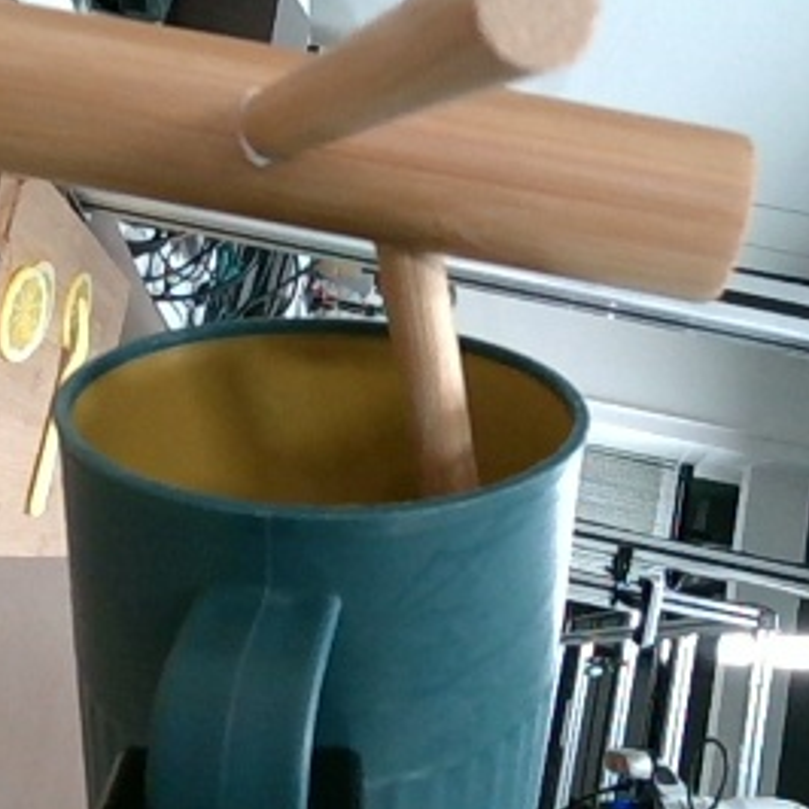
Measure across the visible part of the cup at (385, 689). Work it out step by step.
True size ≈ 6.7 cm
Endpoints: (84, 715), (554, 676)
Size in the image = √((554 - 84)² + (715 - 676)²) = 472 px
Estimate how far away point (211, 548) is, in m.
0.143
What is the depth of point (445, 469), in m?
0.176
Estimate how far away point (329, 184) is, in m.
0.156
